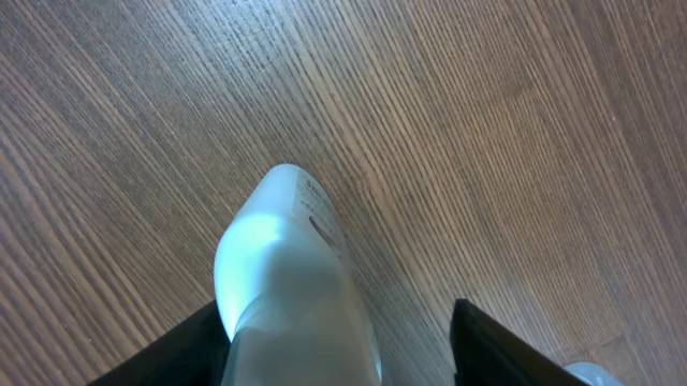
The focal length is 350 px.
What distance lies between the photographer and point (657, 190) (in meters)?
0.199

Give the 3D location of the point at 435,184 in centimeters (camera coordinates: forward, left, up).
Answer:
(18.2, -4.7, 0.5)

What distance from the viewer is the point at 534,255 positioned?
198 mm

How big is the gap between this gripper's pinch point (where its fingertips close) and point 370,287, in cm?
9.6

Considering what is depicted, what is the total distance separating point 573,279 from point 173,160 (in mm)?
230

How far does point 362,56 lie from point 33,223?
17.4 cm

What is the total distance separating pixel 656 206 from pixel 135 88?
28.5 centimetres

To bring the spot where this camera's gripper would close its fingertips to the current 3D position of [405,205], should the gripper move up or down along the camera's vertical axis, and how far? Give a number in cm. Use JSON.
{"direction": "up", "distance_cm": 2.8}

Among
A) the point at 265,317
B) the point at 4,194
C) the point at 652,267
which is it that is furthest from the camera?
the point at 652,267

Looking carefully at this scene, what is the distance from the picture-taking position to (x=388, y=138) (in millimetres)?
174

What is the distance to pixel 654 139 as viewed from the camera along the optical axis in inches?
7.59

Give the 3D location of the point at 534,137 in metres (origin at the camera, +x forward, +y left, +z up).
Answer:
(0.184, -0.100, 0.030)

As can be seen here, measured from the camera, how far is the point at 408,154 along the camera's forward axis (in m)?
0.177

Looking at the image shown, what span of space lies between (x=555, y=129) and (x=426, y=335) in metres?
0.134

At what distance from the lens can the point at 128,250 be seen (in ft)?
0.558

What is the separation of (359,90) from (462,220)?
0.288 feet

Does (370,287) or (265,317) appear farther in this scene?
(370,287)

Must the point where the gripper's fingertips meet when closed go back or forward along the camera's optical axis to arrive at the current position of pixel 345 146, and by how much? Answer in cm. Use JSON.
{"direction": "forward", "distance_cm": 7.7}

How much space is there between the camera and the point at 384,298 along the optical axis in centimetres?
19.1

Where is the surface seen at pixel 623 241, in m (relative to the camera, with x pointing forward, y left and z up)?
(0.203, -0.164, -0.028)

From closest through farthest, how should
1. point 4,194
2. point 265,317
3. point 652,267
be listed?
point 265,317 → point 4,194 → point 652,267

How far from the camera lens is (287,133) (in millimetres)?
167

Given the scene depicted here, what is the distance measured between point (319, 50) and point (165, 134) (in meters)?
0.081

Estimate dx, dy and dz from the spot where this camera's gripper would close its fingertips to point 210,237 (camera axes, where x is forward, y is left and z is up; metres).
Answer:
(0.078, 0.066, 0.012)

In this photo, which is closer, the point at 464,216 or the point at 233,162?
the point at 233,162

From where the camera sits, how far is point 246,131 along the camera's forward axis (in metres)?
0.165

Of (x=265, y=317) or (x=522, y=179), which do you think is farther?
(x=522, y=179)
